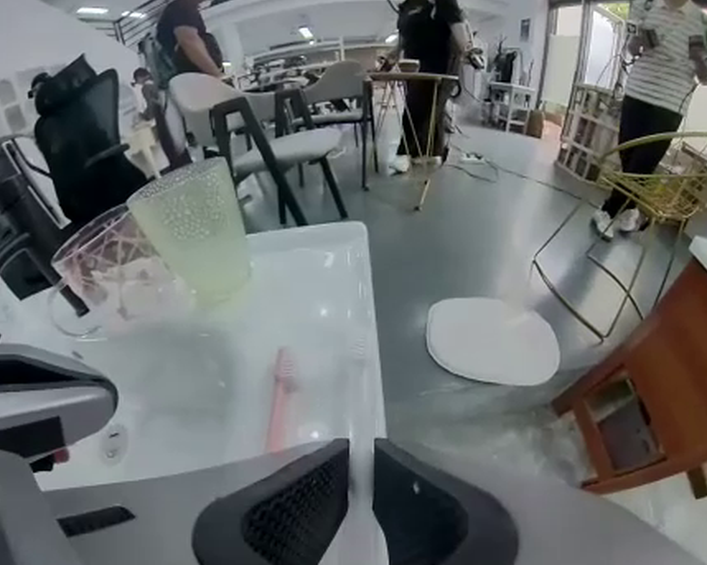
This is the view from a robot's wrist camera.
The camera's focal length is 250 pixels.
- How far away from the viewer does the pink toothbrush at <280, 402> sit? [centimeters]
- approx. 12.6 cm
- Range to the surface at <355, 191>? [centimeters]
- approx. 152.9 cm
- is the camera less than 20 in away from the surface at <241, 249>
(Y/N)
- Y
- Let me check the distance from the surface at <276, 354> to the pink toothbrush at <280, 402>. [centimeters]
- approx. 3.4 cm
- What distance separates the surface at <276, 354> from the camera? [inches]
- approx. 5.9 in
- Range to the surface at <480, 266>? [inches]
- approx. 36.3 in
